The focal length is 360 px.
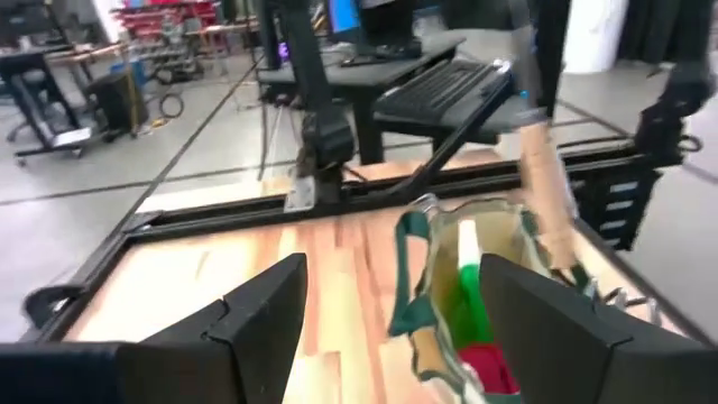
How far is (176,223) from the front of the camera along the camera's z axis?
25.66 inches

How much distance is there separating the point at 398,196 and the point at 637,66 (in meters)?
4.62

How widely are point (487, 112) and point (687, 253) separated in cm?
167.8

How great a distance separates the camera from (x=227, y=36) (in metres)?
5.10

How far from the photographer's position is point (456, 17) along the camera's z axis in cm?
23.3

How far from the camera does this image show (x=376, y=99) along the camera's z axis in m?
0.88

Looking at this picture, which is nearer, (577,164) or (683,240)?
(577,164)

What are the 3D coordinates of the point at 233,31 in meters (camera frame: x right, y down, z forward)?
(-1.815, -2.449, 5.105)

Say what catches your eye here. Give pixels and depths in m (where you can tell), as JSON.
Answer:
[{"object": "wooden handle", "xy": [548, 178], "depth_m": 0.191}, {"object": "green bottle", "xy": [469, 302]}]

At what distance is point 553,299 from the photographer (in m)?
0.07

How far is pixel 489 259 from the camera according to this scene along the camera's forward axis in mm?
103

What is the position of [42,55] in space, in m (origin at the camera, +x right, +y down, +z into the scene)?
(-2.867, -1.340, 3.223)

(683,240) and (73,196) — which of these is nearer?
(683,240)

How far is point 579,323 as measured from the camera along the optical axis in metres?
0.07

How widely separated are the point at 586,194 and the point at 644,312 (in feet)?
1.05

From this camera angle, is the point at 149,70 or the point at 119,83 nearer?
the point at 119,83

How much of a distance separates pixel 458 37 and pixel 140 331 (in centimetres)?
126.3

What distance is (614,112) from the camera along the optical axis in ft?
9.67
